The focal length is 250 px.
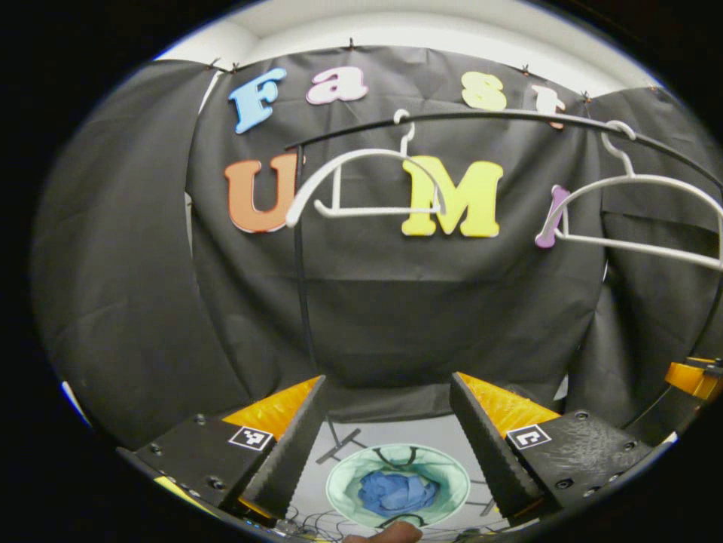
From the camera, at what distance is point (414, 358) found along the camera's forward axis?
0.827 m

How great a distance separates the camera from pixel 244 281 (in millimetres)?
714

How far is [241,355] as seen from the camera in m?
0.822

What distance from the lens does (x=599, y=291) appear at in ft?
2.000

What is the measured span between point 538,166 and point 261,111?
892 mm

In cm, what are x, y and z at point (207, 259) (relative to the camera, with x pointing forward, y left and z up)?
(69.2, 52.2, 4.9)

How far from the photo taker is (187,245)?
59.9 centimetres

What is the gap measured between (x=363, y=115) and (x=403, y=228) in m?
0.408

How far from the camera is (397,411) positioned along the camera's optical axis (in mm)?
977

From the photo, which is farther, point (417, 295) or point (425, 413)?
point (425, 413)

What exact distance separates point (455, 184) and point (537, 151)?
0.346m

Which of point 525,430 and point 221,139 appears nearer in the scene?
point 525,430

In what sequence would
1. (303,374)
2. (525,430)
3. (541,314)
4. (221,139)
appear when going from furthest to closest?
(303,374) → (541,314) → (221,139) → (525,430)

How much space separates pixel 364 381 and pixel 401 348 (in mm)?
258

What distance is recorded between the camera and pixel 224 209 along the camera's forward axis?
63.8cm

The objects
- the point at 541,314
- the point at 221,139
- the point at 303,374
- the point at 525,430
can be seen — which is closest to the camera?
the point at 525,430

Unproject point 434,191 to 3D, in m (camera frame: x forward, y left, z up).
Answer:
(0.611, -0.195, 0.252)

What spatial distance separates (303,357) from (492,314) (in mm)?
734

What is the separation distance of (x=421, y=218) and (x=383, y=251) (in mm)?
151

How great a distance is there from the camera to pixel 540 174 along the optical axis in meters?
0.554

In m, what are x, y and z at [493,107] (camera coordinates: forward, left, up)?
(0.515, -0.399, 0.612)

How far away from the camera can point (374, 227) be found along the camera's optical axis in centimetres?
66.1

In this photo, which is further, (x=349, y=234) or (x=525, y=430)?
(x=349, y=234)
